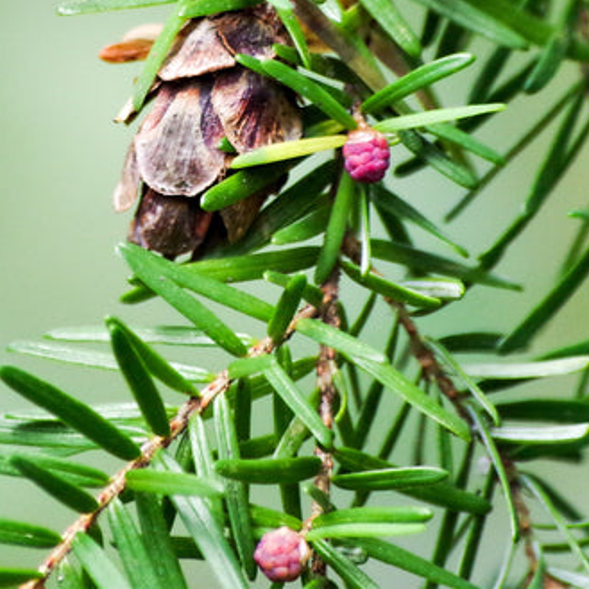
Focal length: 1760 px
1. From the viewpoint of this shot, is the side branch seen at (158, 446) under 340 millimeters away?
Yes.
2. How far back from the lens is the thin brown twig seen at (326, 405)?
That's 13.9 centimeters.
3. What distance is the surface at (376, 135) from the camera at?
14.1 centimeters or so.
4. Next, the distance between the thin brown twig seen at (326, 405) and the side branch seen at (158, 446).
Best guess: 1.4 centimeters.
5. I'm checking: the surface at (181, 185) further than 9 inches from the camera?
No.
